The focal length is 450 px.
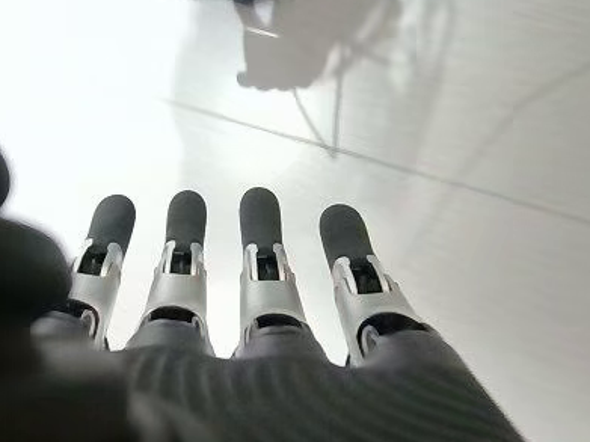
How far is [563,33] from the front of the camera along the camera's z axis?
0.46m

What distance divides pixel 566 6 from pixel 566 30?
20 millimetres

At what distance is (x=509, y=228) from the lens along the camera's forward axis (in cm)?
50.9

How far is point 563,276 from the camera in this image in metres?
0.53

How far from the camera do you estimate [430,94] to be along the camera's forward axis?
0.47 metres

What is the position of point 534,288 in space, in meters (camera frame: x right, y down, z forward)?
(0.236, 0.068, 0.530)

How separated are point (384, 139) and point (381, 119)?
2.0 centimetres

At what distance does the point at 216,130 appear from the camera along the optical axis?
469 mm

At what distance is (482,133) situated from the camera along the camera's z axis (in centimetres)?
48.0

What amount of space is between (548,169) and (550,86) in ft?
0.25

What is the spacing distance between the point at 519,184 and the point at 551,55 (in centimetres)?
11.9

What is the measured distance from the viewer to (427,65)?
459mm

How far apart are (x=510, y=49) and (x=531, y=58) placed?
0.02 meters

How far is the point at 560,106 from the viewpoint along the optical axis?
0.48m

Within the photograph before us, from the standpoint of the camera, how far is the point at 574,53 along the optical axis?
467mm

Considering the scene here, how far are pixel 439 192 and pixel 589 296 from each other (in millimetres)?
189

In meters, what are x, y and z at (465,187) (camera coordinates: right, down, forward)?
(0.161, -0.033, 0.492)

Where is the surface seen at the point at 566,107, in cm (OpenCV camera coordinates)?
(24.2, -10.5, 48.1)
